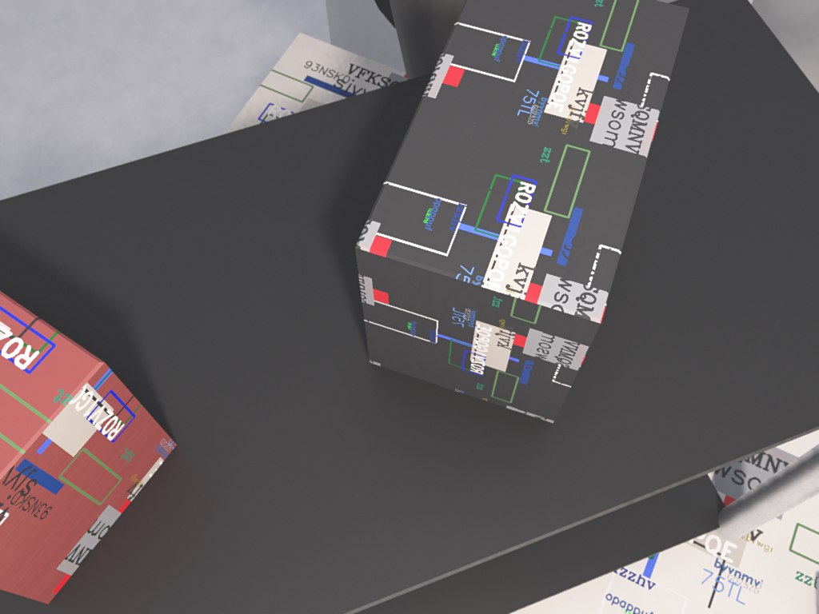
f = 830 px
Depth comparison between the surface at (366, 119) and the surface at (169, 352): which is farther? the surface at (366, 119)
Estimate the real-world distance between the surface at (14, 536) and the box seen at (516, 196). approximately 161 millimeters
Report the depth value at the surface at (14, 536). approximately 218 millimeters
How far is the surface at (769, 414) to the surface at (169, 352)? approximately 209 millimeters
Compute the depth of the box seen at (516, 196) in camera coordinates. approximately 225 millimeters
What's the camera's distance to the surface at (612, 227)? approximately 221 millimeters
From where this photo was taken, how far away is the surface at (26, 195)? approximately 324 millimeters
